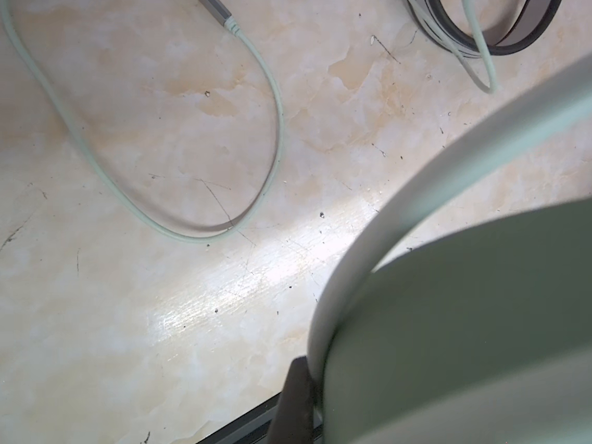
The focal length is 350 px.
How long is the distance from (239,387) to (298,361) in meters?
0.22

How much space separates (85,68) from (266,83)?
0.12m

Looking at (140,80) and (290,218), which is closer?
(140,80)

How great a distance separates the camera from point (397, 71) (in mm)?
289

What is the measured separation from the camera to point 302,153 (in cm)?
27.7

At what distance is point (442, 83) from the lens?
30.7 cm

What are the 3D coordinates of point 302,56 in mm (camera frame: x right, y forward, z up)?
(6, 262, 122)

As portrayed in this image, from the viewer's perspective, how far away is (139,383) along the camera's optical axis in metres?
0.27

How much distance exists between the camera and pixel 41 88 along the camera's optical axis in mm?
217

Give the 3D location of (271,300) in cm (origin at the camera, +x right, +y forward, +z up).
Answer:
(-1.9, 29.2, -5.7)

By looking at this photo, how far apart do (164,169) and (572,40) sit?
0.44 meters

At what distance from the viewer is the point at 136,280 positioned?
256 mm

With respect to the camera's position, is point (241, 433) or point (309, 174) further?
point (241, 433)

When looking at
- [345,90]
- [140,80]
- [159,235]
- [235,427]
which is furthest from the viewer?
[235,427]

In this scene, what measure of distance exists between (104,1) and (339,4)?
167 mm

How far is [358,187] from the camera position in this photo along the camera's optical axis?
0.979 feet

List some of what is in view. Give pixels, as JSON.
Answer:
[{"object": "pale cord", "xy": [278, 125]}, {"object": "mint headband", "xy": [571, 260]}]

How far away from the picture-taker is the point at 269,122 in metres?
0.26
